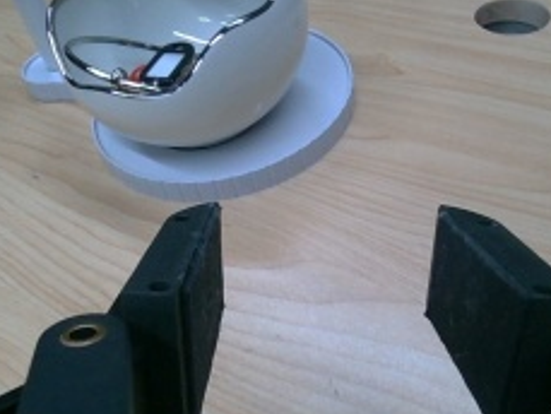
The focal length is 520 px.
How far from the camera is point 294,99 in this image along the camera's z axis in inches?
12.55

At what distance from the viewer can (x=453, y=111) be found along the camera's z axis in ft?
1.016

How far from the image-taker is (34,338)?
0.823 ft

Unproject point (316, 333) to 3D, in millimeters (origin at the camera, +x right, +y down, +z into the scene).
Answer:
(18, 56, 227)

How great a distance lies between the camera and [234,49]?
0.240 meters

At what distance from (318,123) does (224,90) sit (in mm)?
70

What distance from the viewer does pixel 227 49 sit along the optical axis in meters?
0.238

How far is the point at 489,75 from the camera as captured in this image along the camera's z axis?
12.91 inches

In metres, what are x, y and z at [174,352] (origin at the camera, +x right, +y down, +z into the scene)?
(-0.015, 0.021, 0.076)

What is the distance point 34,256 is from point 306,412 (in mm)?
175

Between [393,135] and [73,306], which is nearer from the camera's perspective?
[73,306]

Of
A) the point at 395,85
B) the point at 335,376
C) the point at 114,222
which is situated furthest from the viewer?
the point at 395,85

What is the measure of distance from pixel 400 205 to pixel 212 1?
0.565ft

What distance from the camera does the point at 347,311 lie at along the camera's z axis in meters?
0.232

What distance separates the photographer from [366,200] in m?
0.273

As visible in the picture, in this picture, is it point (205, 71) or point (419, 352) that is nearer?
point (419, 352)

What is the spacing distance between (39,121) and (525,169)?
317mm

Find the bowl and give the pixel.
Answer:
(188, 49)
